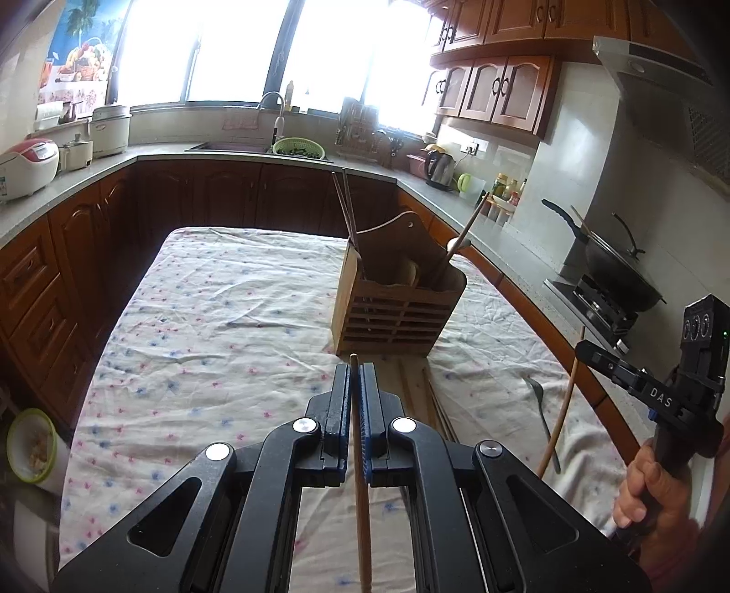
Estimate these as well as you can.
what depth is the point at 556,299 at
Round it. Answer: Depth: 60 centimeters.
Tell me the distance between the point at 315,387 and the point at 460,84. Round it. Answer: 178 centimeters or so.
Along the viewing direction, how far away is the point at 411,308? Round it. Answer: I'd estimate 34 centimeters.
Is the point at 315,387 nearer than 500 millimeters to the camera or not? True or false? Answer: True.
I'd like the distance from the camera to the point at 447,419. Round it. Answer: The point at 447,419 sits about 31 centimeters away.
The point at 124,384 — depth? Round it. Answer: Depth: 23 centimeters.
